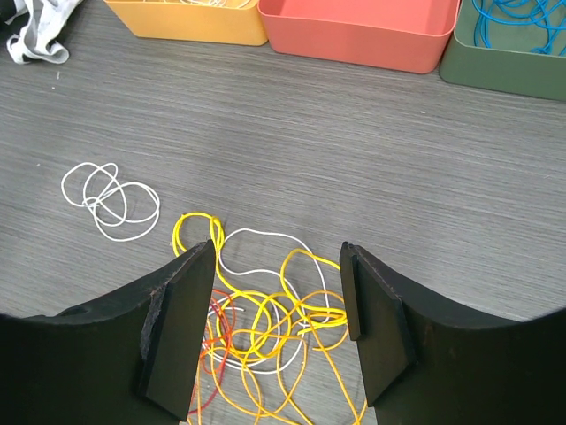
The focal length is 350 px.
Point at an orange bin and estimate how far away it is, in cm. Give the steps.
Position in the image: (395, 34)
Edges: (268, 36), (449, 36)
Size in the image = 449 − 268 = 181 px
True size ≈ 17.3 cm
Depth = focal length × true size / size in the image = 350 × 17.3 / 181 = 33.5 cm
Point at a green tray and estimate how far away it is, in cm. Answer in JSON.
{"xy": [506, 66], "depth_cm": 29.6}
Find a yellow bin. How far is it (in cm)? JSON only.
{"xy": [233, 22], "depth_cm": 35.7}
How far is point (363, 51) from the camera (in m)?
0.339
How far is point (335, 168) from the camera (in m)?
0.346
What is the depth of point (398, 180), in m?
0.333
